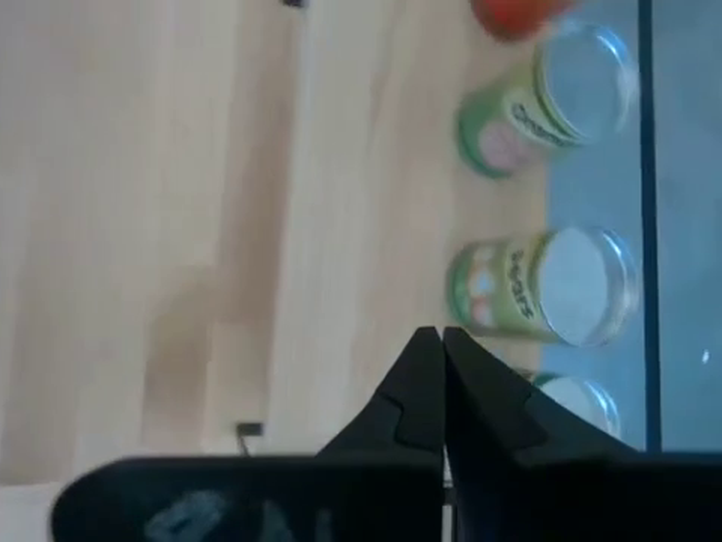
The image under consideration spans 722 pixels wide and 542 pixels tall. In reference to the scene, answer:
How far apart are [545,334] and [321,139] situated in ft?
0.59

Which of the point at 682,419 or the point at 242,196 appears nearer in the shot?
the point at 242,196

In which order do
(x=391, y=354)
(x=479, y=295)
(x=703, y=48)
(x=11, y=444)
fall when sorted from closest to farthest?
(x=479, y=295) < (x=391, y=354) < (x=11, y=444) < (x=703, y=48)

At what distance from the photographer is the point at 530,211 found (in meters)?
0.36

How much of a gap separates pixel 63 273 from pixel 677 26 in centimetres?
230.0

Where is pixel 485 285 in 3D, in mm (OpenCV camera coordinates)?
(75, 9, 291)

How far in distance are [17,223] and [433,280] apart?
1.059ft

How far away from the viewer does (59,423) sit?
1.271ft

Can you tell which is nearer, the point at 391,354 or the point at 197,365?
the point at 391,354

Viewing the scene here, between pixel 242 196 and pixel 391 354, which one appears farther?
pixel 242 196

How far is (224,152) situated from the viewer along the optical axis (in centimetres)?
43.8

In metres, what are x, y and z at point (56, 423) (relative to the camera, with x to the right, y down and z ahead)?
(-0.236, 0.119, 0.387)

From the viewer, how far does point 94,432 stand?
0.40 meters

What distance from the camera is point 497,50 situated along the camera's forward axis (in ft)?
1.18

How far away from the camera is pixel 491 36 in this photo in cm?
35.9

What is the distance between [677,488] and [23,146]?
470 millimetres

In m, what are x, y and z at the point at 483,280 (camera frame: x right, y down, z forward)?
(0.075, 0.006, 0.293)

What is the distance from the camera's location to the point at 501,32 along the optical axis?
0.35 m

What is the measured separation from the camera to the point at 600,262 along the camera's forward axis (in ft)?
0.85

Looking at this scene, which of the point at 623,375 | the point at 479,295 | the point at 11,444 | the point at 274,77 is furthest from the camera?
the point at 623,375

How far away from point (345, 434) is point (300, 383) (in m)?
0.25

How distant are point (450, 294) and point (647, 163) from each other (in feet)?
5.83

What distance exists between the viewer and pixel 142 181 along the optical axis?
0.41 m
